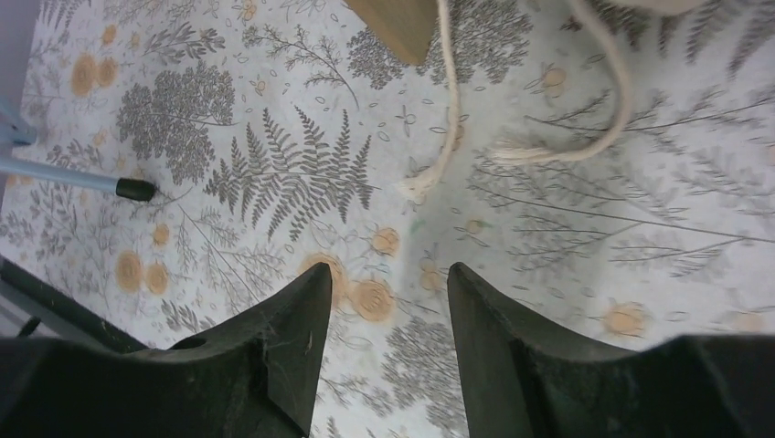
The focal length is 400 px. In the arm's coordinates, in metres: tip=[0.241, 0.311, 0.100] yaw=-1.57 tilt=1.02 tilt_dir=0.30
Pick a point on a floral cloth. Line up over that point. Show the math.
Floral cloth: pixel (240, 100)
Where the gripper would land: (459, 265)
Gap right in the image ≈ -0.175 m
Gap up in the image ≈ 0.129 m
Image right, in the arm's axes = (cos(yaw), sin(yaw)) = (cos(-1.57), sin(-1.57)) = (0.001, -1.000)
Image up, in the arm's axes = (-sin(yaw), cos(yaw)) = (1.000, 0.001)
Move = gap right * image right + gap up * image up = -0.175 * (0.001, -1.000) + 0.129 * (1.000, 0.001) = (0.129, 0.175) m
Target = tip + move = (0.241, 0.311) + (0.129, 0.175) = (0.370, 0.486) m
Distance to move = sqrt(0.129^2 + 0.175^2) = 0.217 m
Lined up before moving (within 0.02 m)? 0.217 >= 0.02, so no
